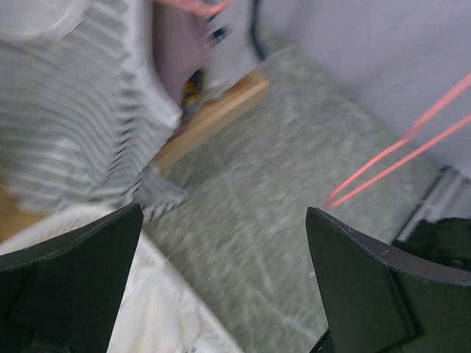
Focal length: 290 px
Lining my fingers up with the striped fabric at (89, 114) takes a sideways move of 15.6cm left.
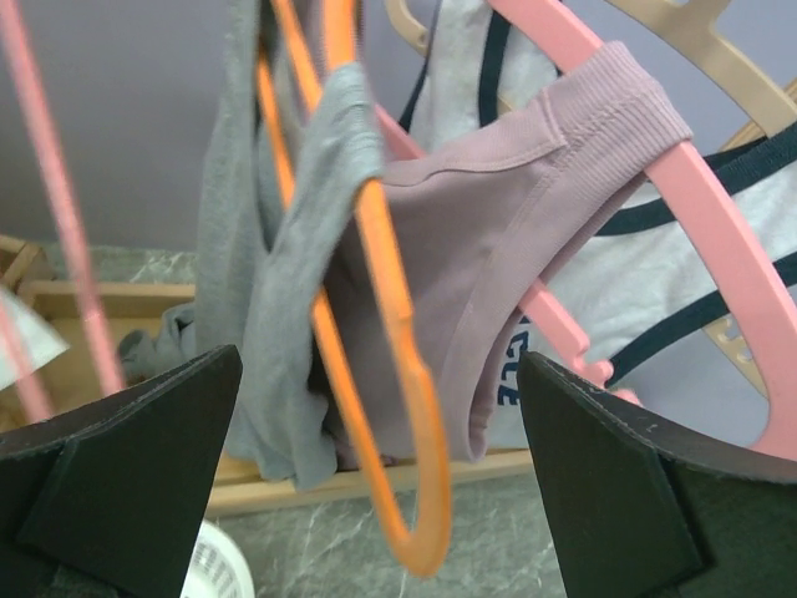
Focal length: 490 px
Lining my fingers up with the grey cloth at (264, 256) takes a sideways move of 7.4cm left.
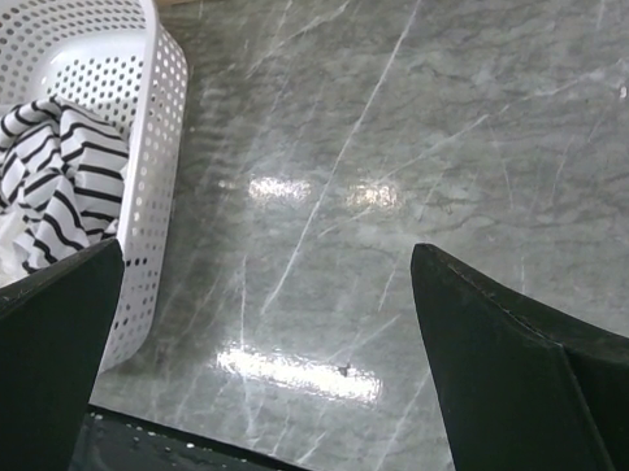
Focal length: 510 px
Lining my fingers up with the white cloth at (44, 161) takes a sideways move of 18.9cm left.
